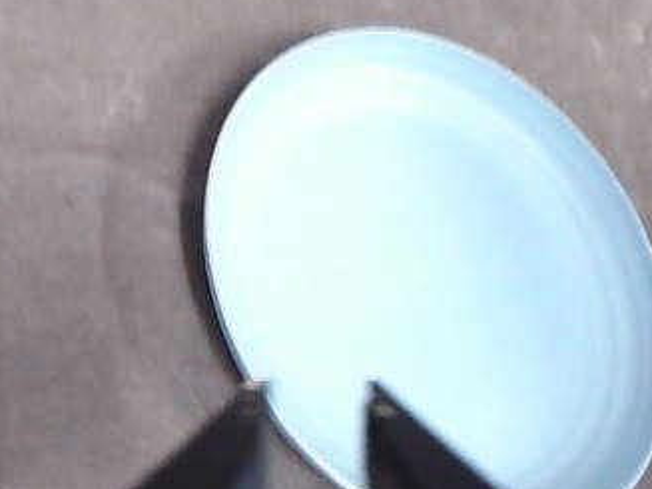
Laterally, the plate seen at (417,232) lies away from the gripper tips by 4.0 centimetres right.
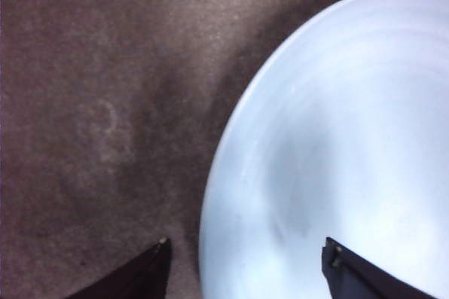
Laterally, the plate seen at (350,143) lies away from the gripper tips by 4.5 centimetres right.
